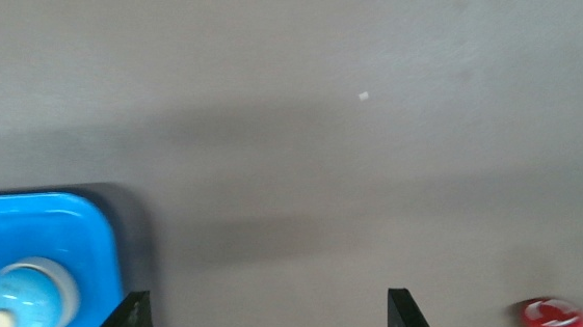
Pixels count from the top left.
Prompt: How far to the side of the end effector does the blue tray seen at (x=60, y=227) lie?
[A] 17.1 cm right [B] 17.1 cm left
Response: [B]

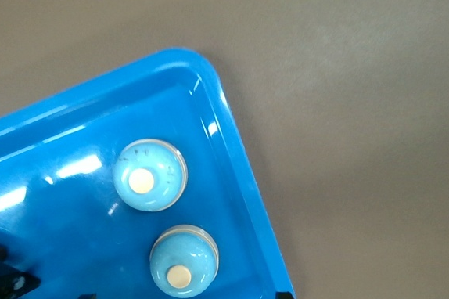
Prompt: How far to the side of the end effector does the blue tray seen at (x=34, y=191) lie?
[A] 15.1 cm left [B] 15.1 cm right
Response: [A]

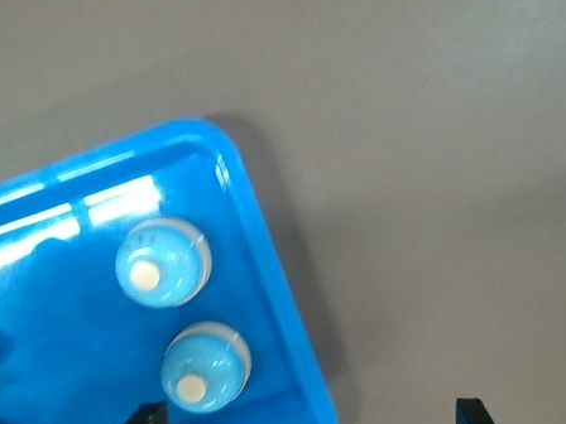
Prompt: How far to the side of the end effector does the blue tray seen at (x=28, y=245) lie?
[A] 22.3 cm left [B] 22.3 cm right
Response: [A]

